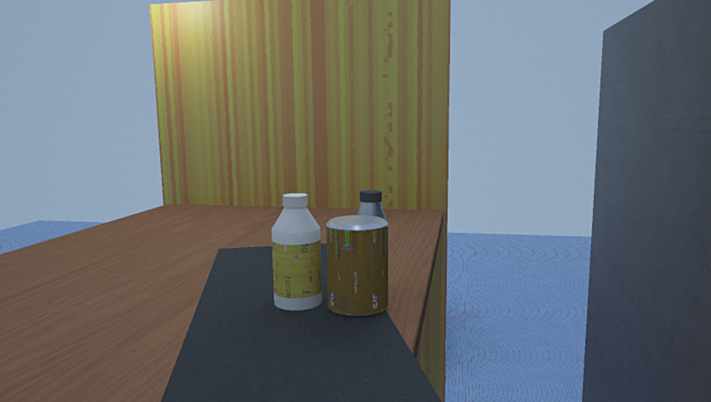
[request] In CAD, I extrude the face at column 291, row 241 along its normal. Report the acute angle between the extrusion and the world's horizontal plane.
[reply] 0°
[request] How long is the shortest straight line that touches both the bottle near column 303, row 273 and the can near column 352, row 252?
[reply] 1.3 centimeters
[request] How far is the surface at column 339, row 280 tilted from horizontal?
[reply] 90°
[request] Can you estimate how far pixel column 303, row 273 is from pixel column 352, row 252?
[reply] 7.6 centimeters
